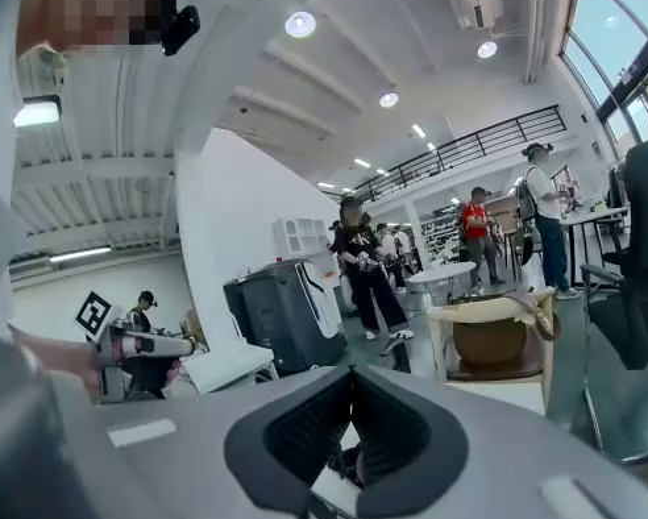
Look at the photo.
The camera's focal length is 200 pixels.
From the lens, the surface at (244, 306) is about 7.0 feet away.
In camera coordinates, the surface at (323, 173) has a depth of 25.8 feet.
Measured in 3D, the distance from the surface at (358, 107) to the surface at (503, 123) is 14.9 feet.
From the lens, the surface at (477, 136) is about 14.0 feet away.
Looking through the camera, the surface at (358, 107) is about 19.2 feet away.
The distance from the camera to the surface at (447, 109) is 15.9 feet.
